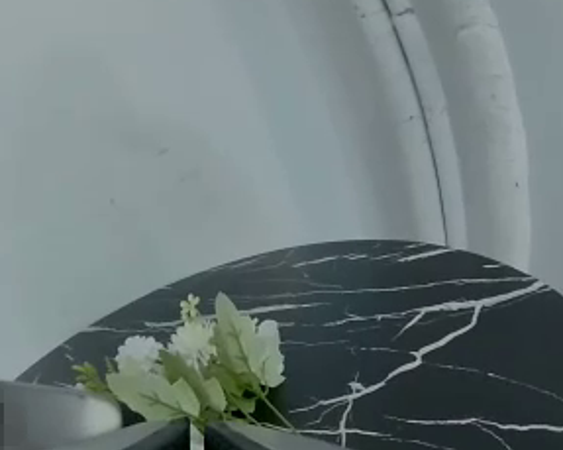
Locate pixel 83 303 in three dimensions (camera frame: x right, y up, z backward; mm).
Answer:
(-417, -159, -520)

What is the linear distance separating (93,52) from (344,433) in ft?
2.598

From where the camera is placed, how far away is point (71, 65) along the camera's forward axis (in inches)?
20.51

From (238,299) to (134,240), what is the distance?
30.1cm

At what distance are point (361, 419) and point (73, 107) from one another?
716 millimetres

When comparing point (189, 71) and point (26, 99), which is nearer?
point (26, 99)

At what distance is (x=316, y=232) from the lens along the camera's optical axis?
2.800ft

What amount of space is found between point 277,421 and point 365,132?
86.2cm

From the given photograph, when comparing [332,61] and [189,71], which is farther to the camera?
[332,61]

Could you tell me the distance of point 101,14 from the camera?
0.554 metres

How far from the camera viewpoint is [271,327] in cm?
24.0

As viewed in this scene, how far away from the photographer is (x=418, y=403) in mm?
187

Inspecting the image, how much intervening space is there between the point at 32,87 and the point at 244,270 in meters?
0.599

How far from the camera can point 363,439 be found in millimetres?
169

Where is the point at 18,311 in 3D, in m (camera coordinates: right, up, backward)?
(-0.536, -0.163, -0.438)

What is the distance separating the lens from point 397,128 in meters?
0.648

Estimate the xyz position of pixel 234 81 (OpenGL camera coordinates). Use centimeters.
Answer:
(-10.4, 36.1, -72.6)

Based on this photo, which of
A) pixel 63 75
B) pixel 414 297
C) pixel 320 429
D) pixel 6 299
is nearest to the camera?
pixel 320 429

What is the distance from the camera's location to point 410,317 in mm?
289

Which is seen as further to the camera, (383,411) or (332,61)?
(332,61)

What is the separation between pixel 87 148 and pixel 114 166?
0.071m

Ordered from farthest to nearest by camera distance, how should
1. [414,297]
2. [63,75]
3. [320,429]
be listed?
[63,75] > [414,297] > [320,429]

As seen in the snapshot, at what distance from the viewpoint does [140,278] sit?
59.1 cm
